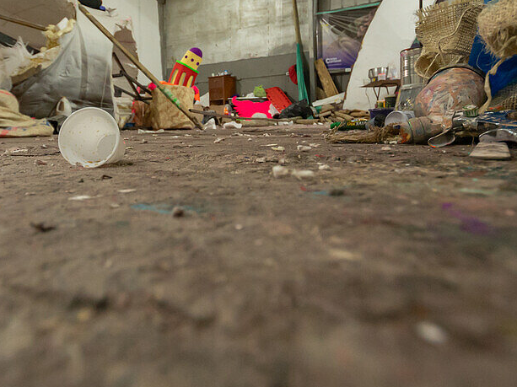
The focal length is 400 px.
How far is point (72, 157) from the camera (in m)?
0.584
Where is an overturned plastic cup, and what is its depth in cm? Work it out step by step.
Pixel: (90, 138)
Edge pixels: (59, 130), (123, 147)
Apparent size = √((123 − 59)² + (147 − 130)²) = 66 px
True size ≈ 9.8 cm
Depth = focal length × true size ÷ apparent size = 400 × 9.8 ÷ 66 = 59.4 cm
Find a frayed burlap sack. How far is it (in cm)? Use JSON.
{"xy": [447, 33], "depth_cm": 96.5}
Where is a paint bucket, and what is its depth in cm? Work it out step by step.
Pixel: (450, 91)
Edge pixels: (413, 108), (482, 76)
Apparent size = √((482 − 413)² + (108 − 76)²) = 76 px
True size ≈ 16.2 cm
Depth = focal length × true size ÷ apparent size = 400 × 16.2 ÷ 76 = 85.3 cm
